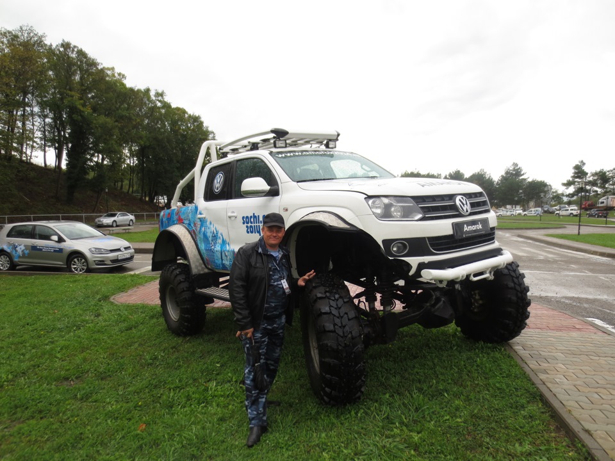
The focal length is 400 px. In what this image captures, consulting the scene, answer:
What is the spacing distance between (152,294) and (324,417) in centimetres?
568

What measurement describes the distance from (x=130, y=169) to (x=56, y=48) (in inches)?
617

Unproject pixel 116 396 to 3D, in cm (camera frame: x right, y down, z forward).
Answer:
(-174, 151, 366)

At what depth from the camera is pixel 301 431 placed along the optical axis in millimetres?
2953

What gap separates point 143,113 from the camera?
150 feet

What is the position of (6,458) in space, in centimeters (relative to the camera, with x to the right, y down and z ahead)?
(-212, 160, 282)

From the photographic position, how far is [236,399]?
11.5 feet

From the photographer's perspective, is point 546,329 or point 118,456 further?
point 546,329

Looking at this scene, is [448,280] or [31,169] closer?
[448,280]

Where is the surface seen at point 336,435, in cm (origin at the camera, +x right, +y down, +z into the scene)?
(21, 147, 287)

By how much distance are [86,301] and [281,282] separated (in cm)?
555

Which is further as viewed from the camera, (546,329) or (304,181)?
(546,329)

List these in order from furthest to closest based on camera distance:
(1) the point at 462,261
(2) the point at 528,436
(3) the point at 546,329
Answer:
(3) the point at 546,329 → (1) the point at 462,261 → (2) the point at 528,436

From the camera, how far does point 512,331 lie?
4.09m

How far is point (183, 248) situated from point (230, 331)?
128cm

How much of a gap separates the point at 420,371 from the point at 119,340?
12.1 ft

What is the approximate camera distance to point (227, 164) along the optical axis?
4879 millimetres

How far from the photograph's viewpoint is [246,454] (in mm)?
2740

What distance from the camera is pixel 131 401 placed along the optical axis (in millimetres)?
3549

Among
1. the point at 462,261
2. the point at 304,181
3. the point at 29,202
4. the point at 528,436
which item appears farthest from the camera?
the point at 29,202

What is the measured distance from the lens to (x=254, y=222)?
4137 mm

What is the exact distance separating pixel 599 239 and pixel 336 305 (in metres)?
18.2

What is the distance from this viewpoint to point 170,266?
5.37m
